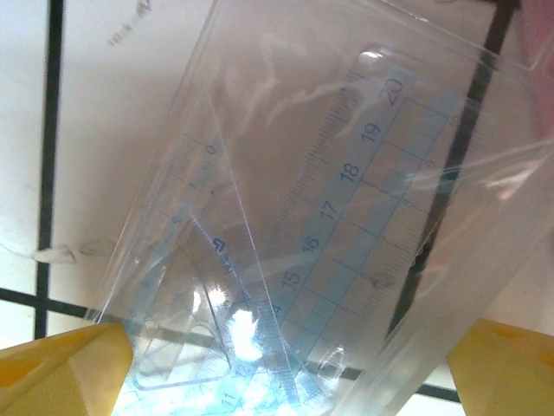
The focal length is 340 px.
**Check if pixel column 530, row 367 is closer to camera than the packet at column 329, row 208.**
yes

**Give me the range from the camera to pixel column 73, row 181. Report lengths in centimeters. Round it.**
9 centimeters

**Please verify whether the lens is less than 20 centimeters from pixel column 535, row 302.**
yes

